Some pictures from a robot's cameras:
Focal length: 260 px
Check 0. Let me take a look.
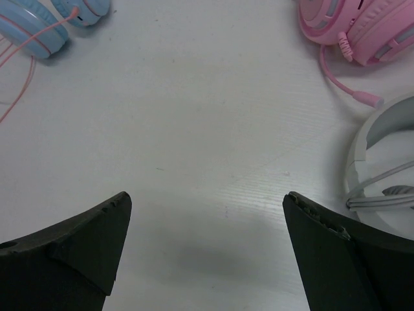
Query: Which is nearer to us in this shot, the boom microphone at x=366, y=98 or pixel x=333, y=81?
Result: The boom microphone at x=366, y=98
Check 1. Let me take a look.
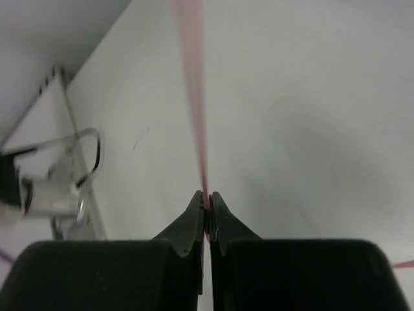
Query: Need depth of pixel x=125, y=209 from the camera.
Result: 372 millimetres
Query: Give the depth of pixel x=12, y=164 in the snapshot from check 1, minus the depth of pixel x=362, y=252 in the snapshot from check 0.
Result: 264 millimetres
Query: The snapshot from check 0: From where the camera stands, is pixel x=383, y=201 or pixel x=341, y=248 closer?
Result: Pixel x=341, y=248
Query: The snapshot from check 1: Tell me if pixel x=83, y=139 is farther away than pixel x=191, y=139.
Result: Yes
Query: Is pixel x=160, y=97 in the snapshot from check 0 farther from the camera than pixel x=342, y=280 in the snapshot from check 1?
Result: Yes
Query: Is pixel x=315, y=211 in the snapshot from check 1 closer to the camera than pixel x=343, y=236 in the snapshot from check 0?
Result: No
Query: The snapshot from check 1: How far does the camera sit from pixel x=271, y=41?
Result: 292 millimetres
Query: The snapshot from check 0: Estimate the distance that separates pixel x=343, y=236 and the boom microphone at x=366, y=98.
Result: 214 millimetres
